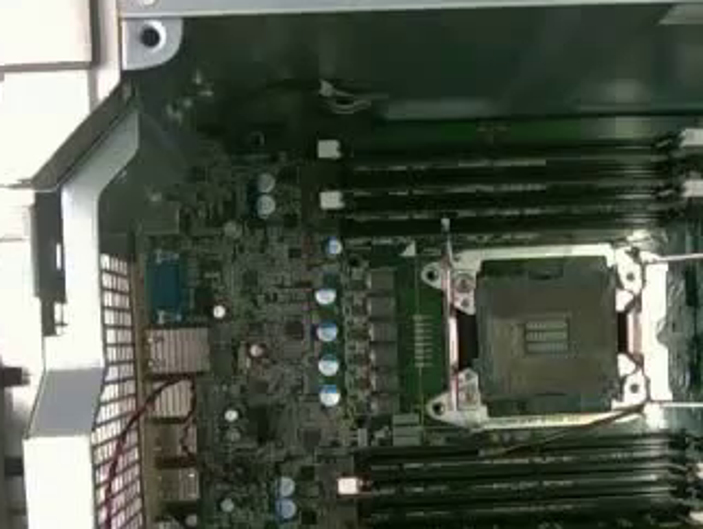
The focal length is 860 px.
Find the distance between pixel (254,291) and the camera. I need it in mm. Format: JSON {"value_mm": 358}
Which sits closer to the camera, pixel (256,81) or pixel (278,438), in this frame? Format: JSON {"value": "pixel (256,81)"}
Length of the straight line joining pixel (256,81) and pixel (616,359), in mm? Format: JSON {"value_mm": 183}
